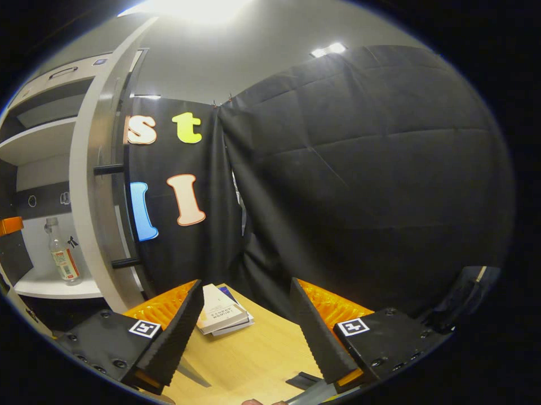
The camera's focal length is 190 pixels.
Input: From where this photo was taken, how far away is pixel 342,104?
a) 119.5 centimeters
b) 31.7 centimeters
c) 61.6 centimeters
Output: c)
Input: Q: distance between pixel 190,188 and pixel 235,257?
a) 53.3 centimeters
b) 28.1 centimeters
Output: a)
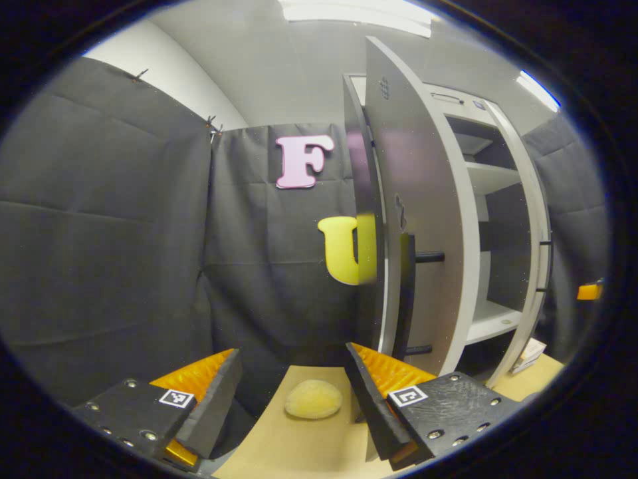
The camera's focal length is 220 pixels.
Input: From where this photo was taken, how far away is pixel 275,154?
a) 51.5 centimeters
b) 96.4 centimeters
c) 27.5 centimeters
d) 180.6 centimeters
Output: b)
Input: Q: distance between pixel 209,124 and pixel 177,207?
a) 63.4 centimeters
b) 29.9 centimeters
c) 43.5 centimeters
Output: a)
